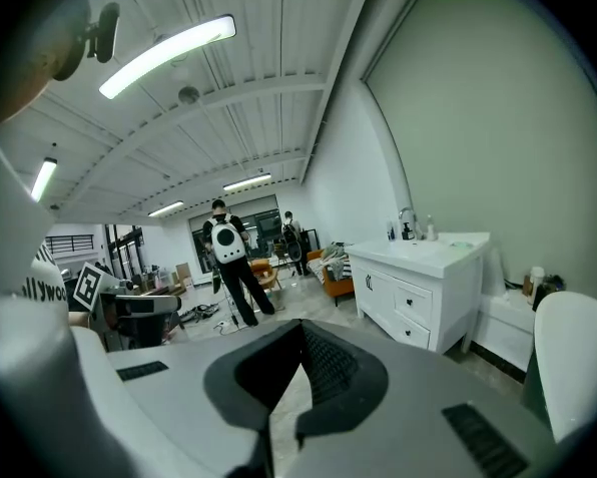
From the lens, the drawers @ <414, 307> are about 0.64 meters away.
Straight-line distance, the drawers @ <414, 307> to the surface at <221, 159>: 3.81 meters.
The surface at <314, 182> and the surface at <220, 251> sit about 3.20 meters from each other.
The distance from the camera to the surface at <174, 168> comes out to 2.49 meters.
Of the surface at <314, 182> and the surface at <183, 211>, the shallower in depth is the surface at <314, 182>.
